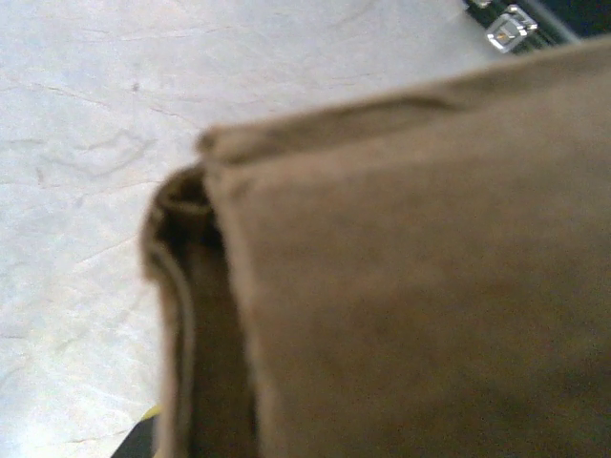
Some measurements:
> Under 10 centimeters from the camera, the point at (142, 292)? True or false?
False.
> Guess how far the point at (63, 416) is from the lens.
About 32.1 centimeters.
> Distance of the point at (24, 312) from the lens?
About 32.2 centimeters.
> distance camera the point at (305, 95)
About 32.7 centimeters.
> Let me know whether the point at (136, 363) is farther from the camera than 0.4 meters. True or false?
False.
